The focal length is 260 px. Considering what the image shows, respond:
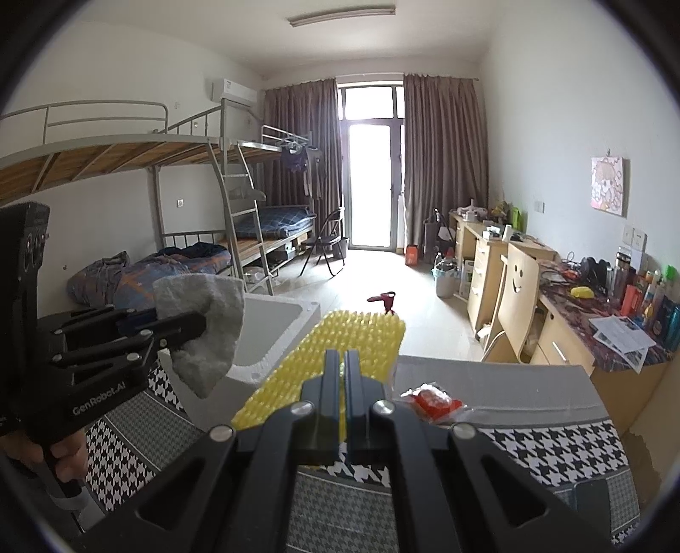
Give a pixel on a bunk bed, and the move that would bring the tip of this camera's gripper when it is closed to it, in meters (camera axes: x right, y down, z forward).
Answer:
[170,192], offset (-1.798, -1.071, 2.058)

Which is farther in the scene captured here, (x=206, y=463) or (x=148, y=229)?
(x=148, y=229)

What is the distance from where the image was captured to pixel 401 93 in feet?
9.602

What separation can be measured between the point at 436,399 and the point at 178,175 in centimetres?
304.9

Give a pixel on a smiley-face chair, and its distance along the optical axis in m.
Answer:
(519, 298), 0.931 m

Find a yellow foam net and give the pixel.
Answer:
(357, 340)

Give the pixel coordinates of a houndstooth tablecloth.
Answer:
(553,451)

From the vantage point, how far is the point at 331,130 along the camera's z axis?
3.246 metres

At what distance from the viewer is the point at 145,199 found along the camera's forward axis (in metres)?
1.895

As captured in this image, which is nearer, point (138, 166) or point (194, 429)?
point (194, 429)

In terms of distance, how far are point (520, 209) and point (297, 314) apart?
8.280ft

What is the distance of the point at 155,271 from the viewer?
3.914ft

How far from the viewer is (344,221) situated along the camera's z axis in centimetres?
382.4

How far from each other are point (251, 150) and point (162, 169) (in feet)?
3.224

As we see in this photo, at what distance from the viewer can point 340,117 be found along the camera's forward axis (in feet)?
10.679

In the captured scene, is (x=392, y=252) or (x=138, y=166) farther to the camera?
(x=392, y=252)

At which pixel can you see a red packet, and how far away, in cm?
(434,400), 35.7 cm

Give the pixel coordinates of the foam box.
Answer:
(272, 328)

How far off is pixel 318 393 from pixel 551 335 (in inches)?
37.10

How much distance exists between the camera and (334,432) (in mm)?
74

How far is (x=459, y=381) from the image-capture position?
0.419m

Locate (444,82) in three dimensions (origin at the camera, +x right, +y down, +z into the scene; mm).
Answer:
(1456, -2903, 2561)

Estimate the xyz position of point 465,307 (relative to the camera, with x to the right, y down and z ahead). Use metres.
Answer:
(1.159, 0.165, 2.226)
